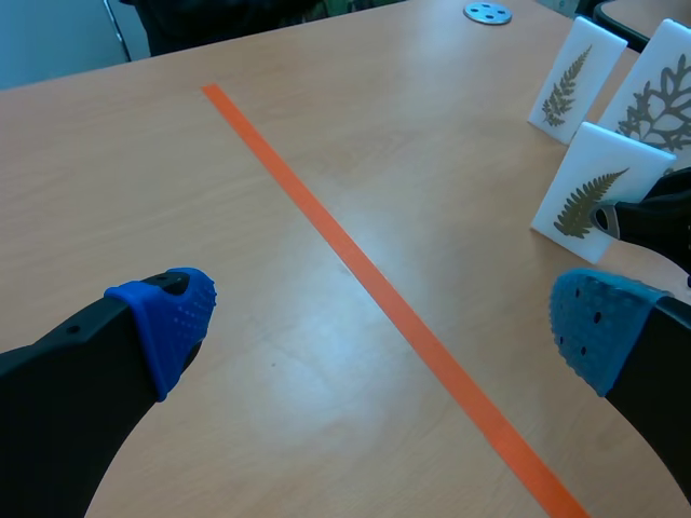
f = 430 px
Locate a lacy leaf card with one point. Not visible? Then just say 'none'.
659,103
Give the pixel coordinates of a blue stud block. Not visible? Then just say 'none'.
none
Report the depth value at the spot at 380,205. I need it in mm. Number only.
384
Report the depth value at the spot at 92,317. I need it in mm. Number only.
78
